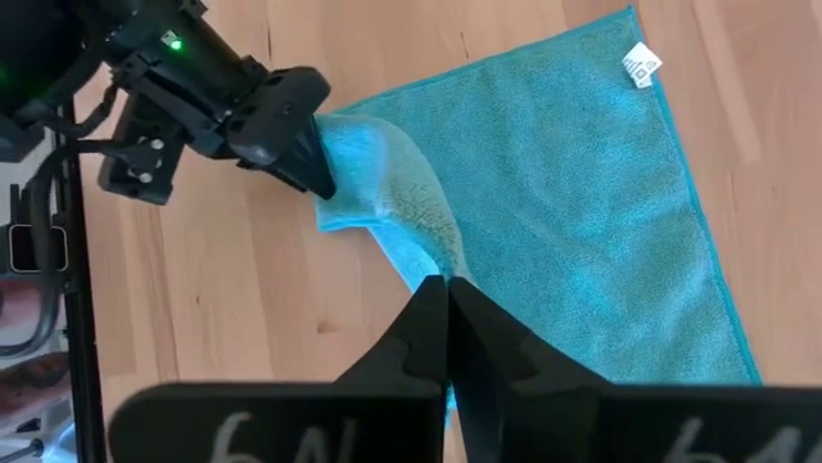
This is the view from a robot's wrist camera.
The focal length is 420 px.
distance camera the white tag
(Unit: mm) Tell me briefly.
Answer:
284 mm or so.
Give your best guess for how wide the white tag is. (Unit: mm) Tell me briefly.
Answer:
21 mm wide.
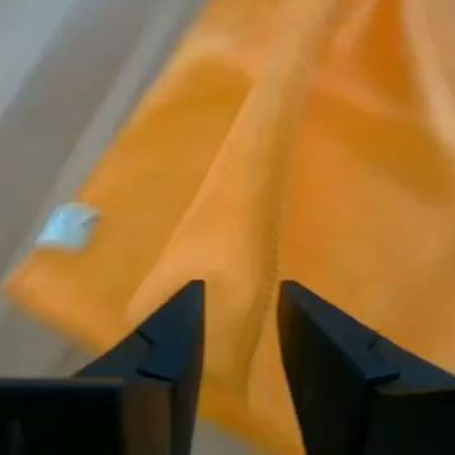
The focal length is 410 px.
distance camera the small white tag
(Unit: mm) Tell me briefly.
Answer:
189 mm or so.
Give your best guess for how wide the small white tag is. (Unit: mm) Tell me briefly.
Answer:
24 mm wide.
